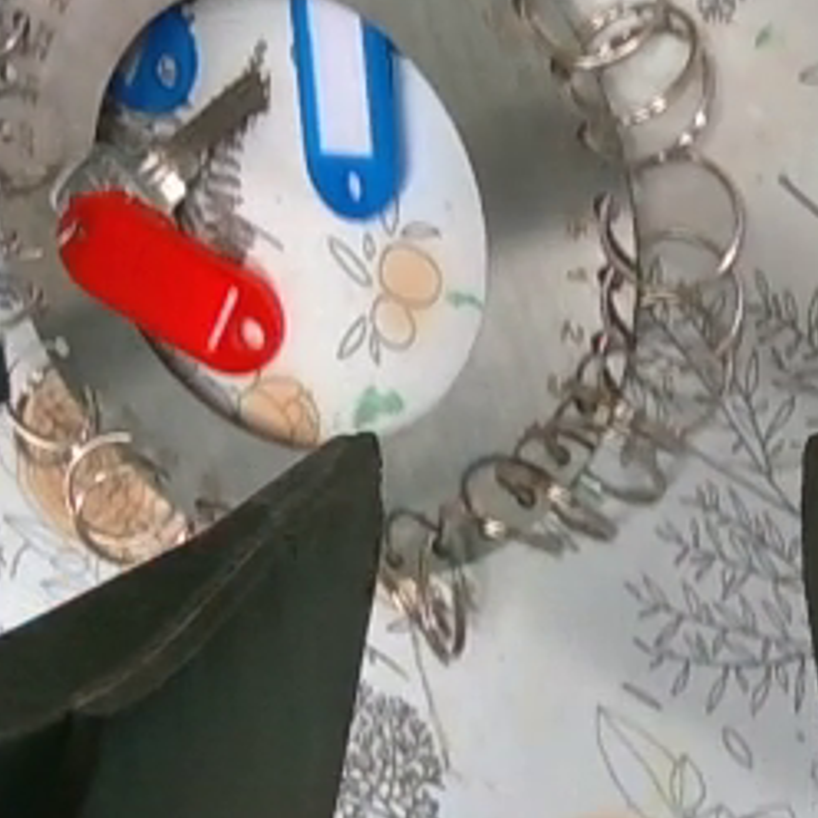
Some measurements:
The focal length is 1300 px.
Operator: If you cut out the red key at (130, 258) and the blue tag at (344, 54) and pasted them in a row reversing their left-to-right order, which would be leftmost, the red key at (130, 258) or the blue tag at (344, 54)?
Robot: the blue tag
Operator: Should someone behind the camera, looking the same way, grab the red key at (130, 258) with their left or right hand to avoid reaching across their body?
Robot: left
